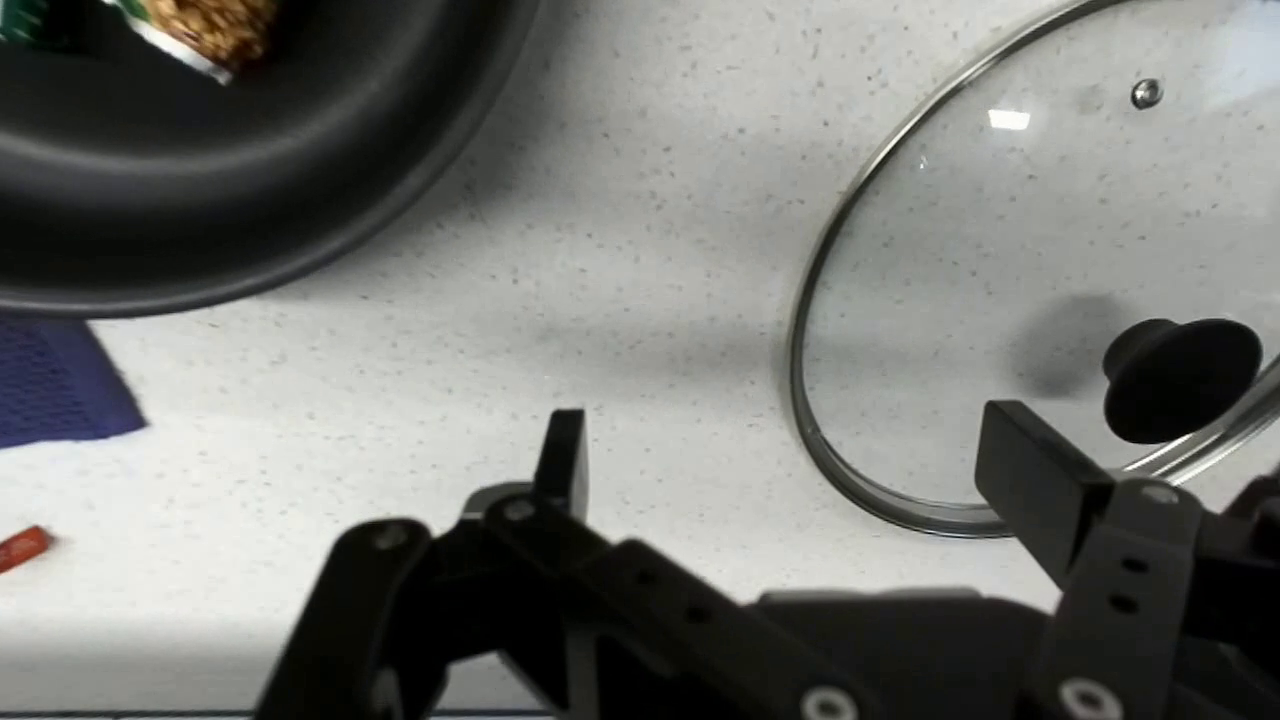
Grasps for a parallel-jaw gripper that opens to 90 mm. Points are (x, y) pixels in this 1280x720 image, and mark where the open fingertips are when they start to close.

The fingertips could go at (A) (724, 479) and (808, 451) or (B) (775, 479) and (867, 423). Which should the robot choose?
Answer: B

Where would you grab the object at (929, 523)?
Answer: [[772, 455], [857, 422]]

